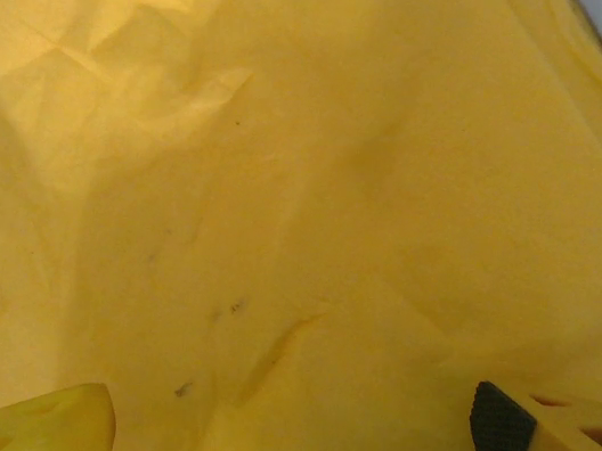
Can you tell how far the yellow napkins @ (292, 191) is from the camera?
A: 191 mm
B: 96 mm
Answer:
B
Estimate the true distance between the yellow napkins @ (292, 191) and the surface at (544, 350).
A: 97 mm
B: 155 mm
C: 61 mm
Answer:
C
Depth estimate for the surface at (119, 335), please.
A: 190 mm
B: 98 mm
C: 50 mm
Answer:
B
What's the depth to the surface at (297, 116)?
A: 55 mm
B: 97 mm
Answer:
B
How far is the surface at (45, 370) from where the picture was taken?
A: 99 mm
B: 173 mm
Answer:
A
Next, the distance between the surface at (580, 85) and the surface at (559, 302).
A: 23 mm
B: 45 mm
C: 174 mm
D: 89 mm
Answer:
B
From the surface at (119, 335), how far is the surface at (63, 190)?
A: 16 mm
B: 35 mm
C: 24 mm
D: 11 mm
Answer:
B
